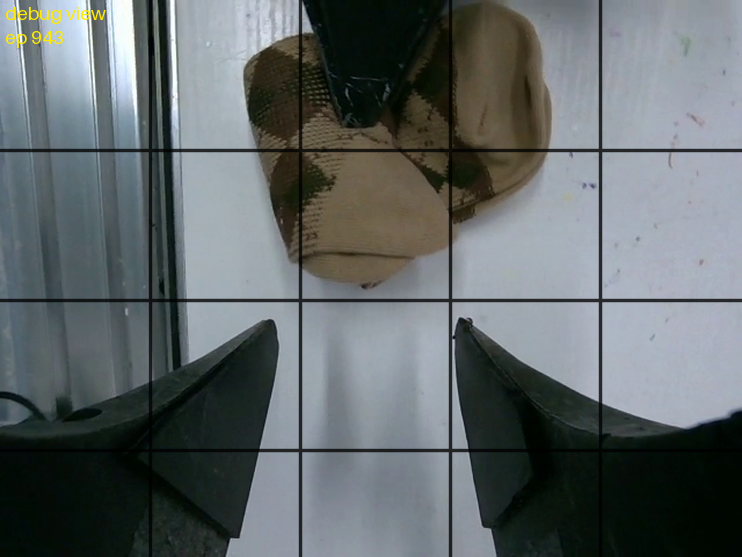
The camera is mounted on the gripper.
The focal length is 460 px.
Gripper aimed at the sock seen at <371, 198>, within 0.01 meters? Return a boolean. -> False
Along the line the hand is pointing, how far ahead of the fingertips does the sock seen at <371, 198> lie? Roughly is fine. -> Around 0.03 meters
